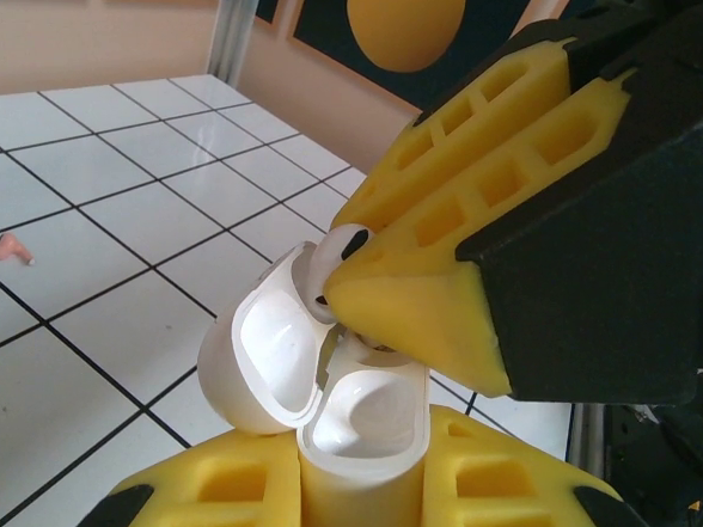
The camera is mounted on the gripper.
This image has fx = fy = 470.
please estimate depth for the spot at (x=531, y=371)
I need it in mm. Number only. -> 82
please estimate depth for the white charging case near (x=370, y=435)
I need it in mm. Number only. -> 79
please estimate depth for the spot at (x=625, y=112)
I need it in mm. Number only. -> 66
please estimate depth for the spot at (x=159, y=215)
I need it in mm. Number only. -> 471
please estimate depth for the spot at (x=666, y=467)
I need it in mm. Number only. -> 405
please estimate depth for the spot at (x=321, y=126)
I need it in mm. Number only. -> 794
